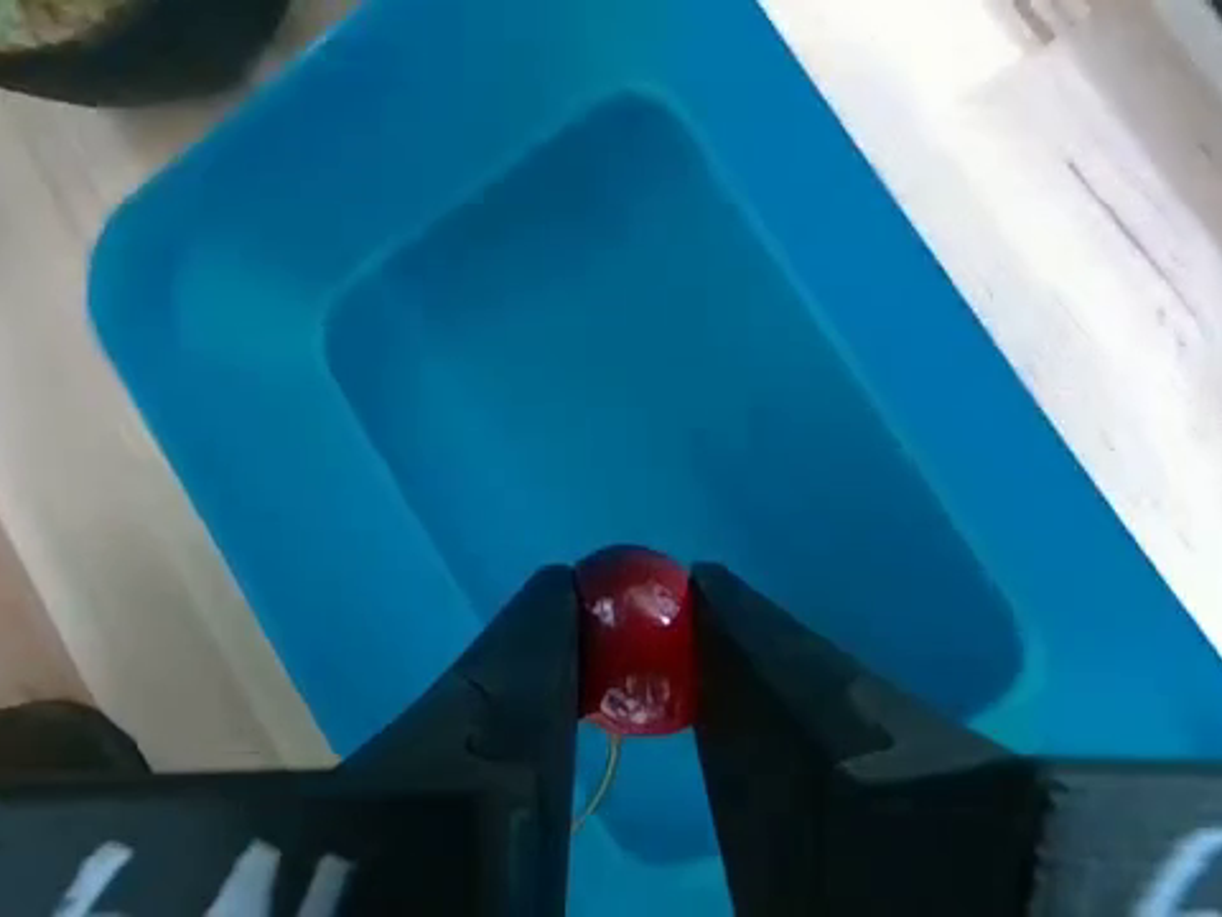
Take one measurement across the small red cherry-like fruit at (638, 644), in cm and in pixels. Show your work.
Actual span ≈ 2.3 cm
Opposite edges: (634, 545), (642, 734)
Span in pixels = √((642 − 634)² + (734 − 545)²) = 189 px
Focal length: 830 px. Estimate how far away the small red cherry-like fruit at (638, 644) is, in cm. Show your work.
Depth = focal length × actual span / span in pixels = 830 × 2.3 / 189 = 10.1 cm
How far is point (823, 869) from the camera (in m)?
0.060
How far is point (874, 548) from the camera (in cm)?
18.5
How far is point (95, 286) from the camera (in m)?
0.149
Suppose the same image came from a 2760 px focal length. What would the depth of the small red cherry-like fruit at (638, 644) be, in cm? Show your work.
Depth = focal length × actual span / span in pixels = 2760 × 2.3 / 189 = 33.6 cm
